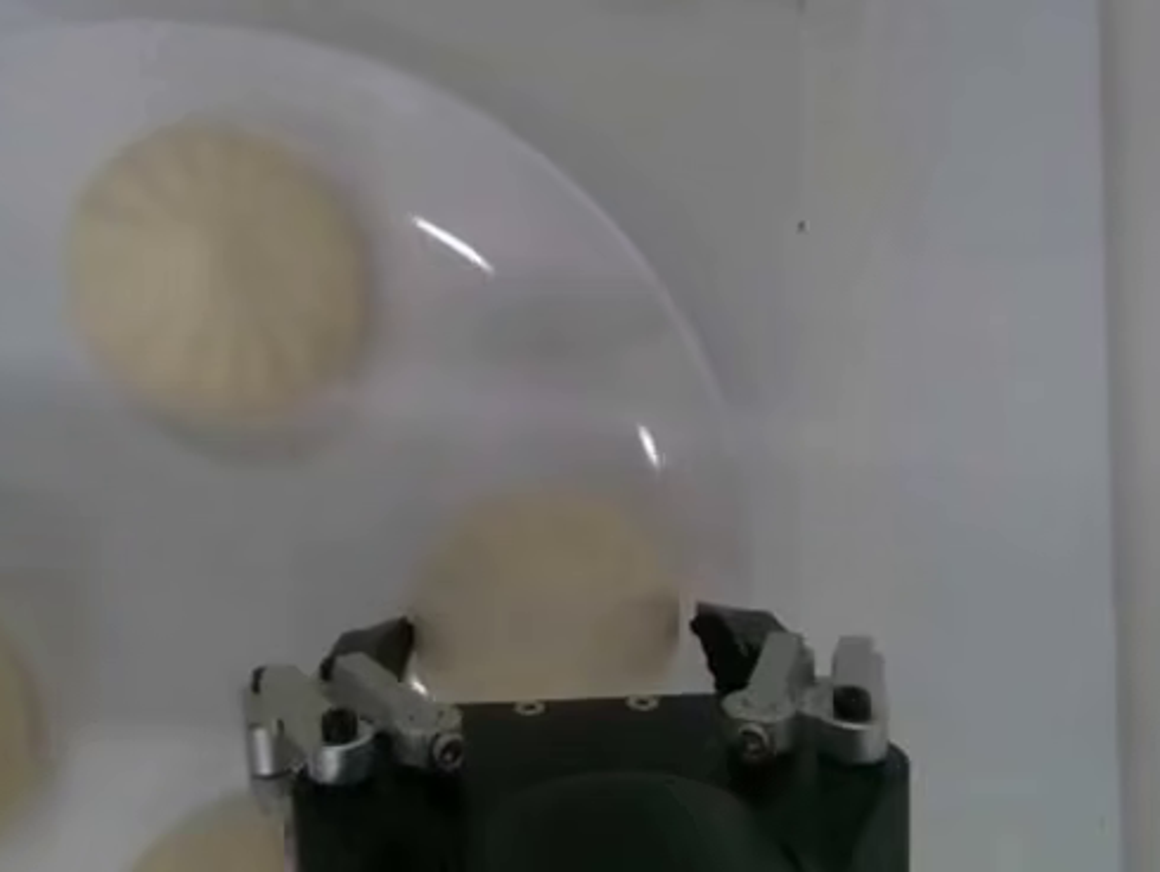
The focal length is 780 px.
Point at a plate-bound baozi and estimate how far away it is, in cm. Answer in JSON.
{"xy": [218, 295], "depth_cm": 22.4}
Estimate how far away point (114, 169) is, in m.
0.216
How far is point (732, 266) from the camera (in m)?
0.286
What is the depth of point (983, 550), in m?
0.304
